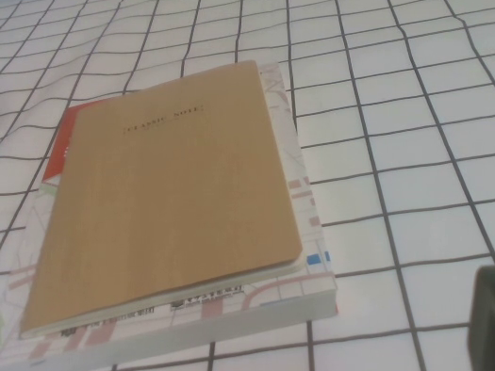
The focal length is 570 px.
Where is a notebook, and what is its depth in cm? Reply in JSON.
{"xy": [173, 210], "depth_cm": 31.8}
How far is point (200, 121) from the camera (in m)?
0.38
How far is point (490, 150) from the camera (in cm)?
34.2
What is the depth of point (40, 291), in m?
0.29
